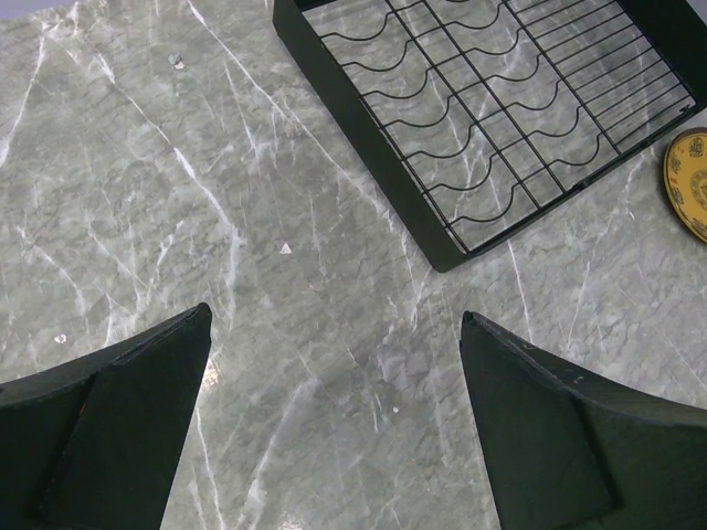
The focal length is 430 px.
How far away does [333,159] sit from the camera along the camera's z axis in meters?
0.396

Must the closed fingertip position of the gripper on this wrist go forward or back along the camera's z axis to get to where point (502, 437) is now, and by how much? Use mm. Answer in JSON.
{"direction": "back", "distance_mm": 41}

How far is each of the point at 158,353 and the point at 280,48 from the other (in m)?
0.385

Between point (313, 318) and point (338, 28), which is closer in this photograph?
point (313, 318)

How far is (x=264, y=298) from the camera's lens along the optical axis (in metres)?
0.350

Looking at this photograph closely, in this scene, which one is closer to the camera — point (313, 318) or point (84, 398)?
point (84, 398)

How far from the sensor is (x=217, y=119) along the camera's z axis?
381 millimetres

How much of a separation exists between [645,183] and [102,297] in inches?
21.44

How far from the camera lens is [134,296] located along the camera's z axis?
329 mm

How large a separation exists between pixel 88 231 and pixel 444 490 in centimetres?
34.6

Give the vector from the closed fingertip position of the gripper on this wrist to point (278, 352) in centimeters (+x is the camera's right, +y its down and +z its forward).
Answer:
(-5.2, 4.9, 19.2)

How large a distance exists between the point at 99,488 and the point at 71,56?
0.408 metres

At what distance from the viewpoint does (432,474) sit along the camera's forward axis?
0.342 meters

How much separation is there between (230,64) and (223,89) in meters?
0.029

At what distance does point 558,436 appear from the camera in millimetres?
79

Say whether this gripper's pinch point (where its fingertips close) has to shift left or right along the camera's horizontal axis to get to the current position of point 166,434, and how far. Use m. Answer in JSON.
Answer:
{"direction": "left", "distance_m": 0.044}

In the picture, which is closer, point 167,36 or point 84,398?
point 84,398

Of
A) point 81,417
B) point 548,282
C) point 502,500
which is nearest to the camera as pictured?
point 81,417

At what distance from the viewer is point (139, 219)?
0.345 metres

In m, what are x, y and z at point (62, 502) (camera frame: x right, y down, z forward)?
(-0.051, 0.042, 0.076)

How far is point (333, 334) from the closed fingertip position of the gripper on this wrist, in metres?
0.208

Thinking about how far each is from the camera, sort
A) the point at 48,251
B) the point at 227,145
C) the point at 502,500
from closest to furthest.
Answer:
1. the point at 502,500
2. the point at 48,251
3. the point at 227,145

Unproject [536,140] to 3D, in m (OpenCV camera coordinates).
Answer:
(0.186, -0.128, 0.433)

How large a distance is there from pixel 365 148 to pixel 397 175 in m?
0.044

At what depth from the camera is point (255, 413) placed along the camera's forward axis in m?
0.326

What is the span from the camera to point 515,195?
1.394ft

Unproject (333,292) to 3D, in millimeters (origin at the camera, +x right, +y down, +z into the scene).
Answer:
(-16, 20, 363)
